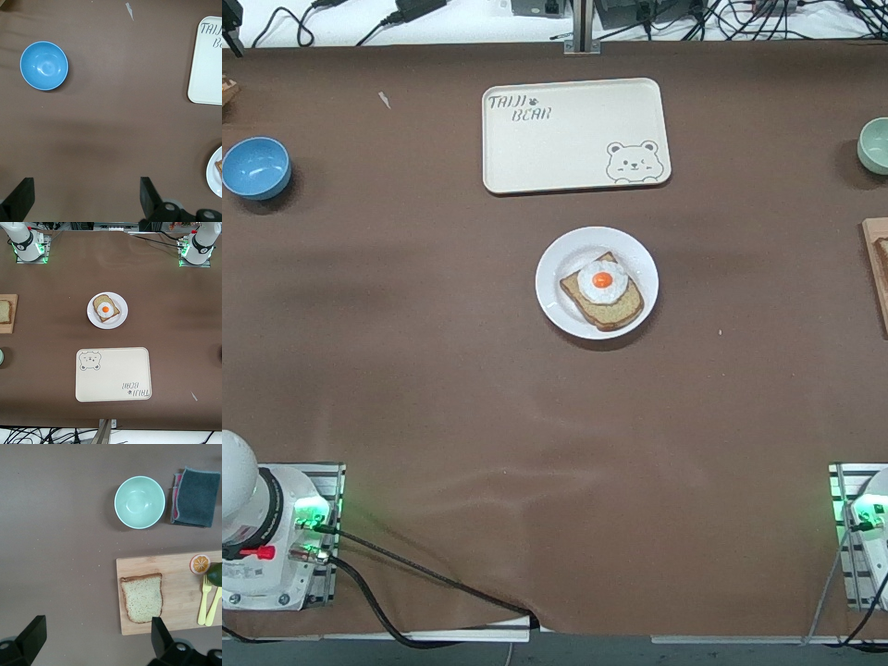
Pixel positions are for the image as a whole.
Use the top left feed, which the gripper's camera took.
Compared to the point at (x=13, y=68), how much farther from the lens is the white plate @ (x=214, y=178)? A rough figure will do. Write numbers in words. Ten centimetres.
what is distance of the point at (x=126, y=161) to the camera
A rough figure will do. Write numbers in words. Sixty-one centimetres.
Estimate the camera's range to the point at (x=141, y=33). A rough figure will do. Write numbers in words. Fifty-six centimetres.
Checking: how far is the white plate @ (x=214, y=178) from the point at (x=20, y=139)? A rough figure will do. Write numbers in words. Sixty-seven centimetres.
So is the point at (x=20, y=139) further from the camera than 100 centimetres, would you say? No.
